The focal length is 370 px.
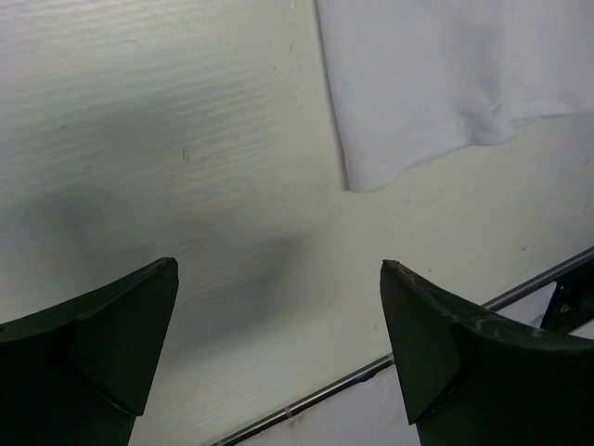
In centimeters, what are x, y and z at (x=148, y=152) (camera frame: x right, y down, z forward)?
(-6.3, -3.3, 16.2)

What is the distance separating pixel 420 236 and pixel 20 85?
0.238 metres

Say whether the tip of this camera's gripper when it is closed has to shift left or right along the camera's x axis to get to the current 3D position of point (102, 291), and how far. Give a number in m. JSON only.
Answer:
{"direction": "left", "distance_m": 0.049}

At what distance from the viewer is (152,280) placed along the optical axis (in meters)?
0.125

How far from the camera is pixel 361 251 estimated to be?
240 mm

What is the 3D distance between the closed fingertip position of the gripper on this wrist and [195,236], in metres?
0.059

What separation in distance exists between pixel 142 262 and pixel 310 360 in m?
0.143

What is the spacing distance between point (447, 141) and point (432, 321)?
174 millimetres

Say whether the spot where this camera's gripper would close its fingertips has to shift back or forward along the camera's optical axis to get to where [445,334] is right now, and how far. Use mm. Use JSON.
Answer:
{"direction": "back", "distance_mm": 64}

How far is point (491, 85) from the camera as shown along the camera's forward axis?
0.756ft

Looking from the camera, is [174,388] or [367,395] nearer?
[174,388]

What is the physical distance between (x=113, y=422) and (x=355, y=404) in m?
0.248

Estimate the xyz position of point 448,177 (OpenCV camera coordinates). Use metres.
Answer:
(0.108, -0.034, 0.247)

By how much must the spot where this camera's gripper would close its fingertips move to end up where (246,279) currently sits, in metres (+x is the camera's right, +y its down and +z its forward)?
(-0.020, 0.014, 0.061)

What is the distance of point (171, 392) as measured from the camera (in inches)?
8.71

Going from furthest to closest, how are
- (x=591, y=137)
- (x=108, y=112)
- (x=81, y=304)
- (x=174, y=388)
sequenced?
(x=591, y=137) > (x=174, y=388) > (x=108, y=112) > (x=81, y=304)

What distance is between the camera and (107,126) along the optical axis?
15.1 centimetres

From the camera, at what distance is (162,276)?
0.134 metres

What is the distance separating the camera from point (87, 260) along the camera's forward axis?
0.170 metres

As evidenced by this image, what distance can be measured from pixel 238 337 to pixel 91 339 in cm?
14.5

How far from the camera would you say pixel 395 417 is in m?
0.341

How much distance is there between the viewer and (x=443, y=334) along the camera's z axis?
0.087 m

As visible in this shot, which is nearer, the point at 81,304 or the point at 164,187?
the point at 81,304

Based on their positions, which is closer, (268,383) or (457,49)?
(457,49)

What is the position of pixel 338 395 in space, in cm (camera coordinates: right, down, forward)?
(3.8, 13.4, 28.8)

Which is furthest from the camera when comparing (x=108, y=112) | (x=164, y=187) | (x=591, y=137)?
(x=591, y=137)

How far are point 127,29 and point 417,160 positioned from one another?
17.2 centimetres
